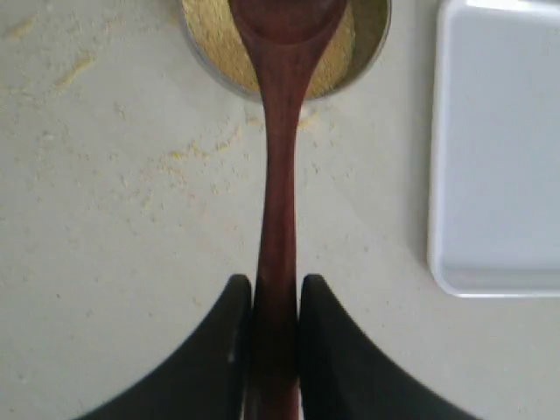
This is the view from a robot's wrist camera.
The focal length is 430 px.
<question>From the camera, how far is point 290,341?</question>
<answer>roughly 98 millimetres</answer>
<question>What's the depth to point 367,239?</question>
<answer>roughly 348 millimetres</answer>
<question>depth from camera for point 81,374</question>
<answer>roughly 300 millimetres</answer>
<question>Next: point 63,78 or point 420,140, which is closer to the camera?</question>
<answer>point 63,78</answer>
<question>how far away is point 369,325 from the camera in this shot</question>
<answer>roughly 347 millimetres</answer>
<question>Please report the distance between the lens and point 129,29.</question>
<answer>roughly 311 millimetres</answer>
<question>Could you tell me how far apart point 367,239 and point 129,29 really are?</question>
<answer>roughly 239 millimetres</answer>
